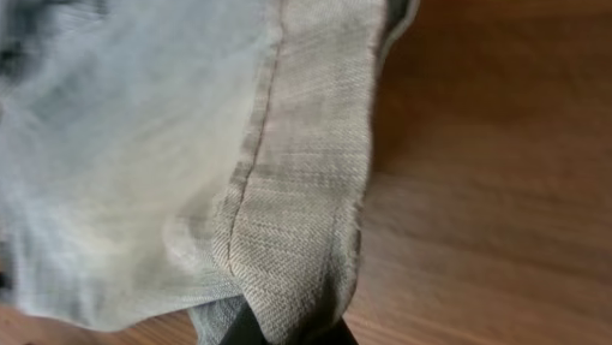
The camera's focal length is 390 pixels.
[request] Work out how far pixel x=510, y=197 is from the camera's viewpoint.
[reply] 13.6 centimetres
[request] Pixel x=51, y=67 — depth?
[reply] 25.9 centimetres
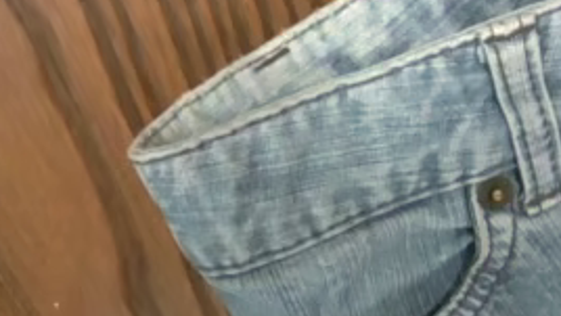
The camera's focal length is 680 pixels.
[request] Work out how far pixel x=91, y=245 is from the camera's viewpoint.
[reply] 20.4 centimetres
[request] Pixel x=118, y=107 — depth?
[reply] 19.1 centimetres
